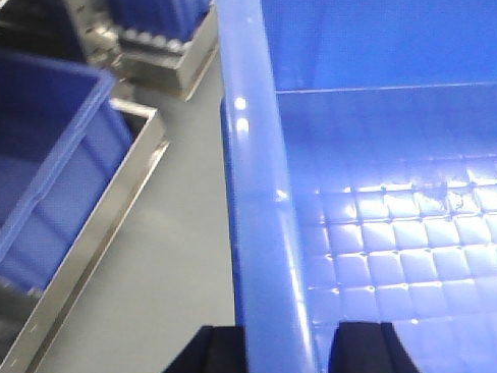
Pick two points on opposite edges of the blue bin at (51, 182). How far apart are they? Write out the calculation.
Physical span ≈ 42.2 cm
Edges: (51, 60), (51, 275)
Apparent span = 275 - 60 = 215 px
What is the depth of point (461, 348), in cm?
27.7
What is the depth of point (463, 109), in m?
0.35
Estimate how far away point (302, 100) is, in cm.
34.8
